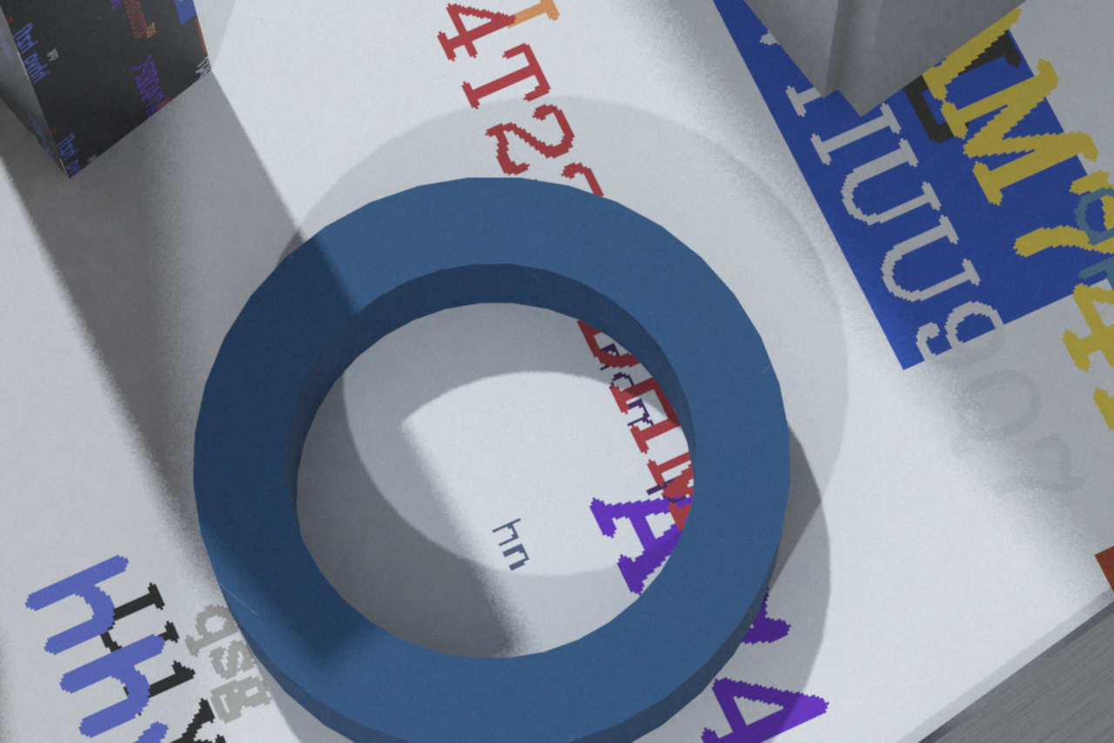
Q: Along the viewing direction, how far away is the spot at pixel (x=274, y=691)? A rough figure will do. Reply in plain English.
A: Approximately 28 inches.
Q: Report the point-to-point distance between the spot at pixel (x=280, y=457) and the spot at pixel (x=302, y=577). A rough figure will do. Reply in plain English.
A: Close to 1 inch.
Q: If you stretched a string from the spot at pixel (x=998, y=19) straight to the spot at pixel (x=439, y=255), how long would it be? A rough figure will do. Reply in plain English.
A: roughly 5 inches
Q: how far between the spot at pixel (x=274, y=691) and the spot at pixel (x=795, y=411)
A rough figure will do. Reply in plain English.
A: About 4 inches, straight-line.
Q: Distance of the spot at pixel (x=795, y=411) from the lens? A rough figure will do. Reply in plain English.
A: Estimated at 29 inches.
Q: Find the distance between the spot at pixel (x=998, y=19) and the camera. A rough figure will do. Reply in plain English.
A: It's 29 inches away.
Q: Report the depth value at the spot at pixel (x=171, y=317). A rough figure will do. Reply in plain English.
A: That's 29 inches.
